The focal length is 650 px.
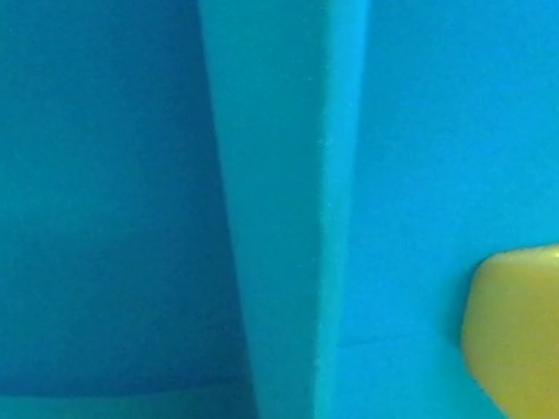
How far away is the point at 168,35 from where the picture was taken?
76 mm

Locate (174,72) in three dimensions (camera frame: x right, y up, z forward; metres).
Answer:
(-0.012, 0.016, 0.077)

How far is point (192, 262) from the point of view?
82 mm

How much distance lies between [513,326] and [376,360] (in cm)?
2.0

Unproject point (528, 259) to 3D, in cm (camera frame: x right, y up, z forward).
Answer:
(3.0, -0.6, 7.7)

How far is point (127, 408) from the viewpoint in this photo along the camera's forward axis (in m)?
0.081

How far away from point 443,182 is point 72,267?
0.158 ft

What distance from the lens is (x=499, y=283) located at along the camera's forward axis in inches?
3.19

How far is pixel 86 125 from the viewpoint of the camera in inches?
2.94

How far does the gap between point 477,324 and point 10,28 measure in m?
0.067

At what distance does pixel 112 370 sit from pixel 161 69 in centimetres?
3.8

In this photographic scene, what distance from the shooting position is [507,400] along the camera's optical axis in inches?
3.13

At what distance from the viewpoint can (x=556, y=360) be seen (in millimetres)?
72

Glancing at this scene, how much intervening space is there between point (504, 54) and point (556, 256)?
26 mm

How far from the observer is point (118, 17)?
74 millimetres

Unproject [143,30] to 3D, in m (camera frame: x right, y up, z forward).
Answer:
(-0.015, 0.020, 0.075)

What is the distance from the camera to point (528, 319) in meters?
0.076
